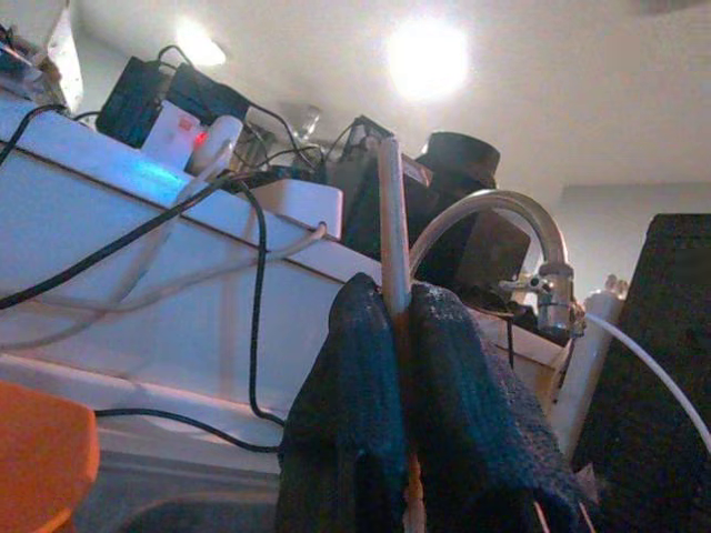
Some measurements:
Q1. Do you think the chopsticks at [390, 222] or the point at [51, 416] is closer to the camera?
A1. the chopsticks at [390, 222]

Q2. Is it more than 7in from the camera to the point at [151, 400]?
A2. yes

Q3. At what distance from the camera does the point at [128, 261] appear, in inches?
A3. about 15.6in

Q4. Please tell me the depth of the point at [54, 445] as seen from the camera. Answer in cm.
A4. about 25.1cm

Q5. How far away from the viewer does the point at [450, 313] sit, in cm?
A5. about 7.7cm

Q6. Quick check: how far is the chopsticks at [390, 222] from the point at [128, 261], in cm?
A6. about 36.6cm

